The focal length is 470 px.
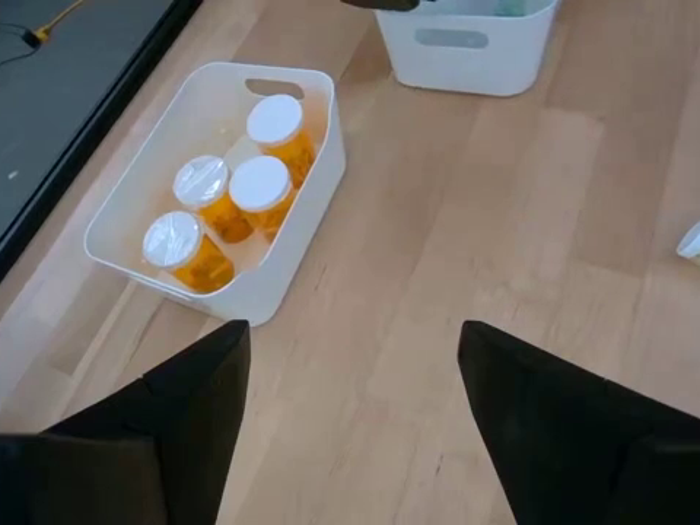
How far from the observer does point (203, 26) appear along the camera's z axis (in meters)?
0.57

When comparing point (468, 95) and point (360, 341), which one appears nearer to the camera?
point (360, 341)

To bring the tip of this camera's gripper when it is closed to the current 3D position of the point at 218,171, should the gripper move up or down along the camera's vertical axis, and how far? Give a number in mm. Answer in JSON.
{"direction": "up", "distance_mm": 90}

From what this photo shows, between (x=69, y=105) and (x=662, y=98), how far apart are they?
2.31 m

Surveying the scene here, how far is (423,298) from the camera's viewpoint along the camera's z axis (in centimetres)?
35.3

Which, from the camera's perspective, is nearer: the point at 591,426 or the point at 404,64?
the point at 591,426

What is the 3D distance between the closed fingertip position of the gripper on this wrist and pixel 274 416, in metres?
0.25

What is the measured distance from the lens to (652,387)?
0.30 metres

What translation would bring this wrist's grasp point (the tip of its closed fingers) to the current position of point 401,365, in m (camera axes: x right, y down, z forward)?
(0.035, 0.051, 0.223)

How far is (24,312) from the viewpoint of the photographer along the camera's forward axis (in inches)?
16.63

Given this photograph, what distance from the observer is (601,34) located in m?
0.43

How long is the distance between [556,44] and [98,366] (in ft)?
1.61

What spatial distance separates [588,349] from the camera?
1.033 feet

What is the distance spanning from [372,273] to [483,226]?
0.09m

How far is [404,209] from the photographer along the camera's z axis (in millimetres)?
391

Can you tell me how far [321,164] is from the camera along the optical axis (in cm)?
36.4

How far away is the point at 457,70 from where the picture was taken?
1.341ft

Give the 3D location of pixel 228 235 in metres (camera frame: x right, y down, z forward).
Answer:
(-0.103, -0.023, 0.389)

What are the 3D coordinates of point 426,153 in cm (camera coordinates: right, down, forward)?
(6.4, -9.3, 41.2)

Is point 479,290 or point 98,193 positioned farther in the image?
point 98,193

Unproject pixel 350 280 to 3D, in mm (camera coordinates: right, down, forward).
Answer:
(0, 14, 371)

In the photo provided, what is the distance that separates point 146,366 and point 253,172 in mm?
180

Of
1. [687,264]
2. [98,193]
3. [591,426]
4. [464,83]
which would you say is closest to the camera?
[591,426]

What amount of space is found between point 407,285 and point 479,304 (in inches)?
2.06

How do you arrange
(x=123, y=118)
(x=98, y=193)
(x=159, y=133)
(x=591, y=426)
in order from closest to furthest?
(x=591, y=426), (x=159, y=133), (x=98, y=193), (x=123, y=118)

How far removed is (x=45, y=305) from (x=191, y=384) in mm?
438

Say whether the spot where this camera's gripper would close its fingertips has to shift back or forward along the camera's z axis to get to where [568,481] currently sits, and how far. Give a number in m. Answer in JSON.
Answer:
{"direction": "back", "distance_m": 0.039}
